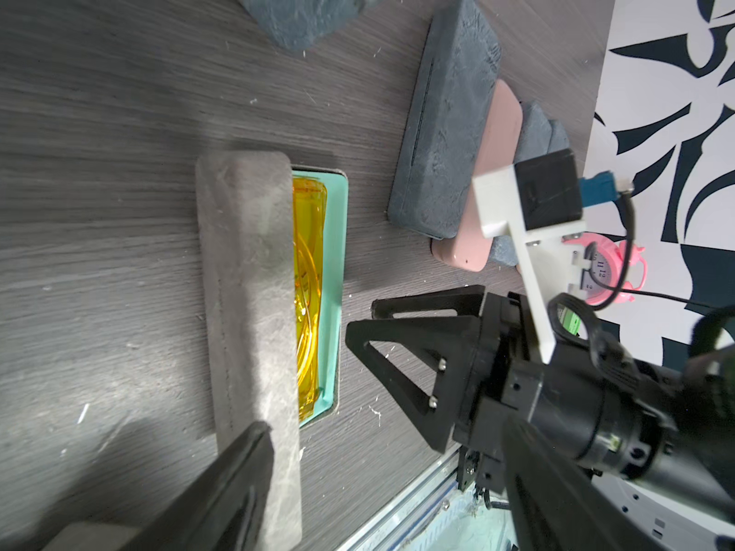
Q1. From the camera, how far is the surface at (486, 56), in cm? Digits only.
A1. 23.9

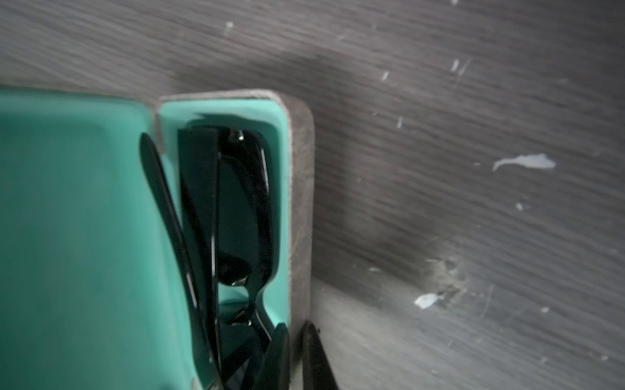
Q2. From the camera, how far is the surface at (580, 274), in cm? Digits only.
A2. 8.2

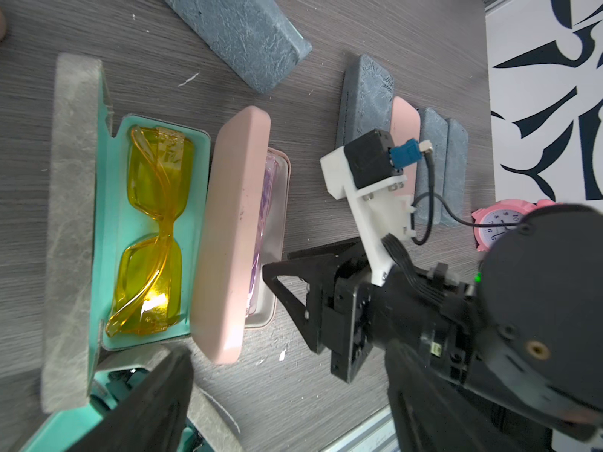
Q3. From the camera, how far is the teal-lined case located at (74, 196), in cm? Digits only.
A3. 11.0

